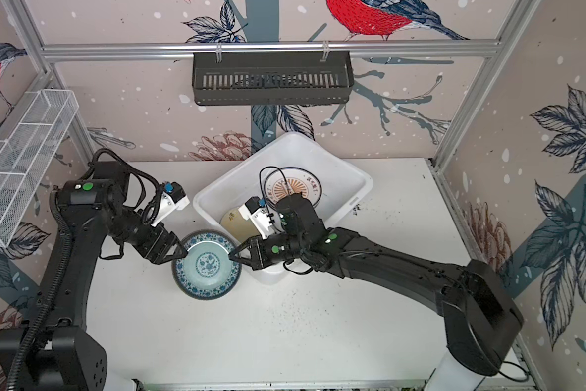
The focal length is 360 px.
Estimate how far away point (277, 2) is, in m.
0.890
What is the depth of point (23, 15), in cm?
85.7
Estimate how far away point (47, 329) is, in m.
0.428
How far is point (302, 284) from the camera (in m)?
0.958
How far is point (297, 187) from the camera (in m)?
1.126
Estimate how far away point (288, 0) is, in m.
0.887
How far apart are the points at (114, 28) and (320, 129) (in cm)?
66.5
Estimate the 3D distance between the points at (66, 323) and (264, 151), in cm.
75.3
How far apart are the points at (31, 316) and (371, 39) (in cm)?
95.9
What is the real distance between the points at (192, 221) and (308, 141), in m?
0.430
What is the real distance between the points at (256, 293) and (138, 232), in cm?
40.3
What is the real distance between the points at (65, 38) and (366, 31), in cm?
79.0
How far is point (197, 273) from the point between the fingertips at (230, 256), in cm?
8.0
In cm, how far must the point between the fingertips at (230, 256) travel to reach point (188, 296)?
12.2
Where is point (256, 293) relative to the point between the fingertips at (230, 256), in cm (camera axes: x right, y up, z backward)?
6.2, -12.0, -13.6
